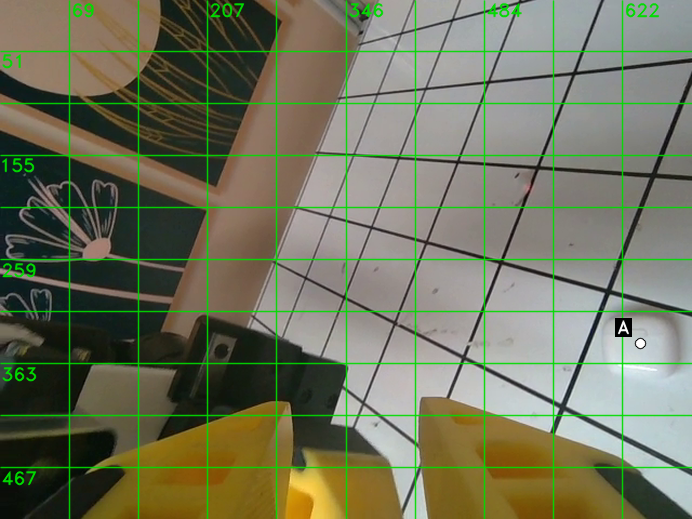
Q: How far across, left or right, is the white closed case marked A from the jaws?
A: Right 212 mm
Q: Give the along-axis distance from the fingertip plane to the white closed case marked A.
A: ~183 mm
